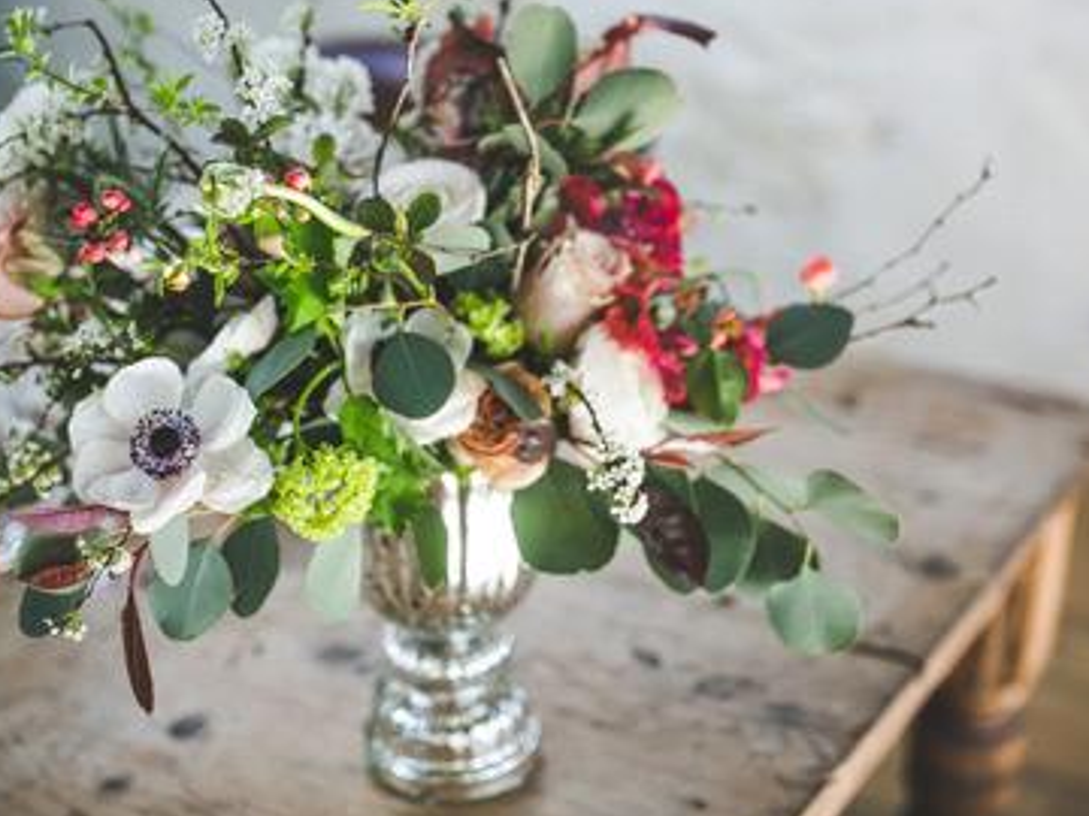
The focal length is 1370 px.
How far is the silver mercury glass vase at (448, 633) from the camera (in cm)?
85.0
